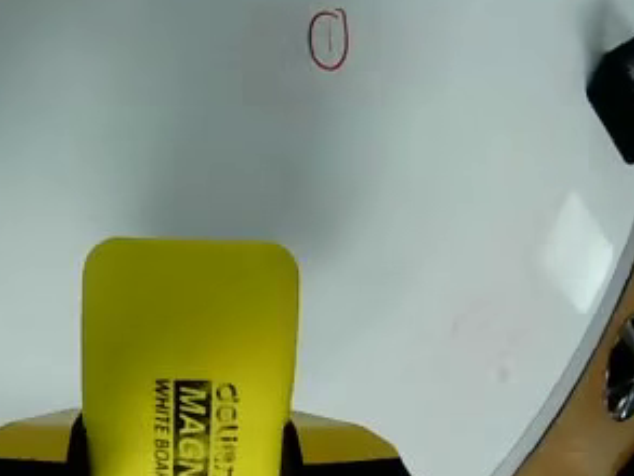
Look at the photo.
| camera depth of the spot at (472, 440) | 10 in |
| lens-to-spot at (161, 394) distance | 3 in |
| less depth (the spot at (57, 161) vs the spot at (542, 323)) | The spot at (57, 161) |
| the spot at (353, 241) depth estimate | 9 in |
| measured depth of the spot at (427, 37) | 10 in |
